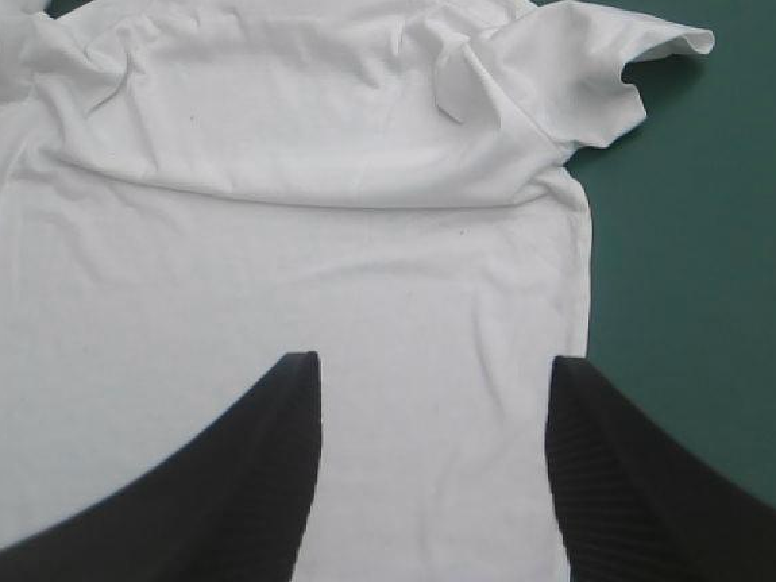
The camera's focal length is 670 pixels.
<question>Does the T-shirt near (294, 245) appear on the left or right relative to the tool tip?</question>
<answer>The answer is left.</answer>
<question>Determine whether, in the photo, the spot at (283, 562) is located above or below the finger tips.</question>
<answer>In the photo, the spot at (283, 562) is below the finger tips.</answer>
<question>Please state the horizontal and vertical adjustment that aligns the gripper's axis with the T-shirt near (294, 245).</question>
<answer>Go 100 mm left and 113 mm down.</answer>
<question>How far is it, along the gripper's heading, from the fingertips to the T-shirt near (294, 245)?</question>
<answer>About 351 mm along the axis.</answer>
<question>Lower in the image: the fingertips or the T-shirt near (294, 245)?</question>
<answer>In the image, the fingertips appear lower than the T-shirt near (294, 245).</answer>
